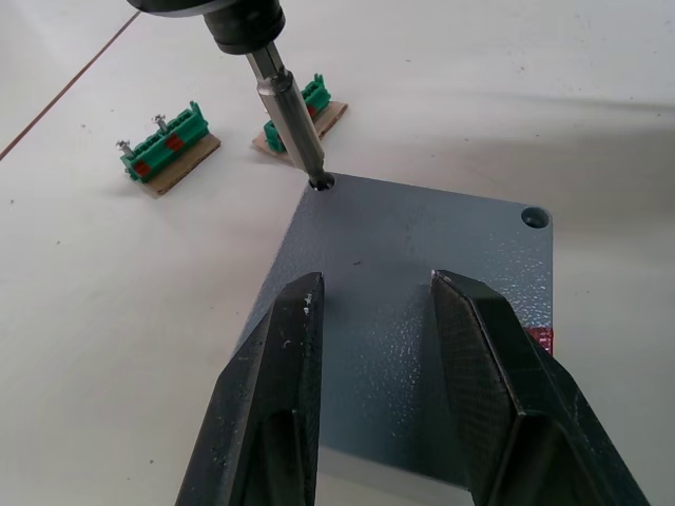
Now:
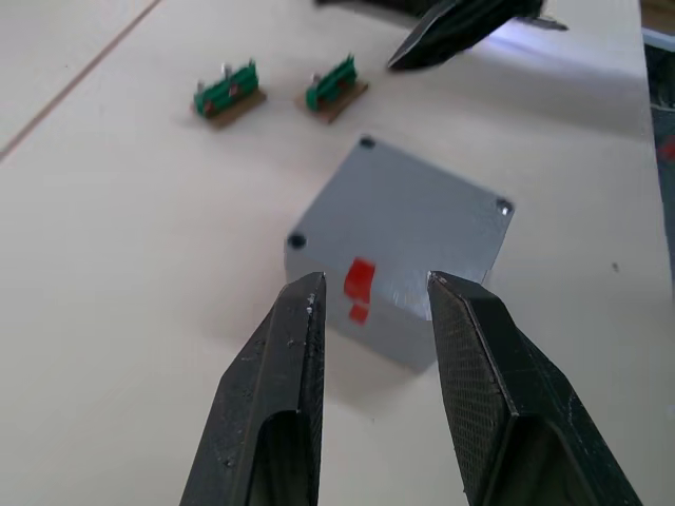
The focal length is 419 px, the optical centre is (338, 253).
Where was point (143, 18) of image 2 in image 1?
[79, 75]
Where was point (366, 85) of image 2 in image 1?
[343, 109]
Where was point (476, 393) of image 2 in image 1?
on the gripper
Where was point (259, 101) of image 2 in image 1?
[211, 151]
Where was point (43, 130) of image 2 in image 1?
out of view
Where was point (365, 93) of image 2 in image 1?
[343, 118]
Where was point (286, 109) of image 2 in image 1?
[244, 154]
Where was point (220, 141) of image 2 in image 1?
[164, 206]
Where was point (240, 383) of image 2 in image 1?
on the gripper
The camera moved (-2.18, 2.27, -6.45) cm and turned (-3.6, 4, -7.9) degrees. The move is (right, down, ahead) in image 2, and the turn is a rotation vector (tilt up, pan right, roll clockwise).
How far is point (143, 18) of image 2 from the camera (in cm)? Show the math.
In image 1: (79, 75)
Lens distortion: small
Corrected for the turn = (79, 75) rotated by (3.6, -4, 7.9) degrees = (59, -5)
Parallax in x = 59 − 143 = -84 px
Pixels from centre = 59 − 338 = -279 px
Depth = (focal length × move right − pixels from centre × move ahead) ÷ parallax = (419 × (-2.18) − (-279) × (-6.45)) ÷ (-84) = (-913.42 − 1799.55) ÷ (-84) = -2712.97 ÷ (-84) = 32.3 cm
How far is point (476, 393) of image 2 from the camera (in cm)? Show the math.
In image 1: it moves with the camera, so can't triangulate
Depth by eye ≈ 6.8 cm
